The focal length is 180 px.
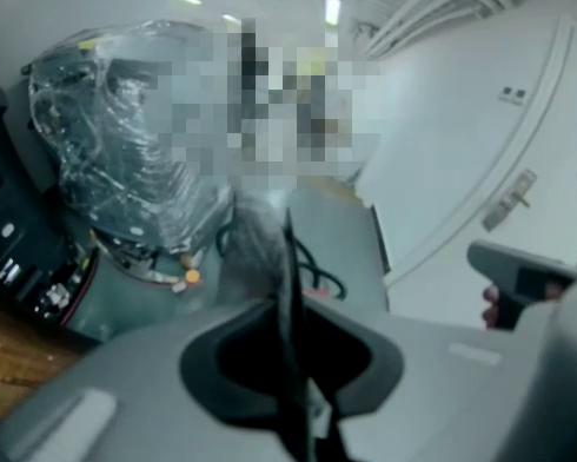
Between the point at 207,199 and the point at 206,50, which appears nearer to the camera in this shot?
the point at 206,50

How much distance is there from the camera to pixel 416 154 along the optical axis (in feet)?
4.30

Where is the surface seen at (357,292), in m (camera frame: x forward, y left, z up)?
(1.141, -0.460, -0.421)

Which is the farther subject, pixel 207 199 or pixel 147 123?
pixel 207 199

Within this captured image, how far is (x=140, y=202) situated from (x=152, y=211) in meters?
0.05

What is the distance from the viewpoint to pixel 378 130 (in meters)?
2.27

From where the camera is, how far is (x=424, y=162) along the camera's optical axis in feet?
3.88

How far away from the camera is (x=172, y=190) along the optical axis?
0.49 m

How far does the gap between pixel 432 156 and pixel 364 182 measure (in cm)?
123.9

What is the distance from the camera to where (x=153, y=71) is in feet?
0.76

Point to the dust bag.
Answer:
[247, 242]

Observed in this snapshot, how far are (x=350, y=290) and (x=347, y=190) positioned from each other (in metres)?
1.58

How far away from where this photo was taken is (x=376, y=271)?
1318 mm

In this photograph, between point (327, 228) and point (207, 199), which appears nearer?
point (207, 199)

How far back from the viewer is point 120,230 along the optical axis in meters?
0.54

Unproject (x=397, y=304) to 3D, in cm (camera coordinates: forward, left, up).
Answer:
(104.2, -70.9, -49.6)

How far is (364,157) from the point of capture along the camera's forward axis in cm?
250.2

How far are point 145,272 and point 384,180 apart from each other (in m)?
2.19
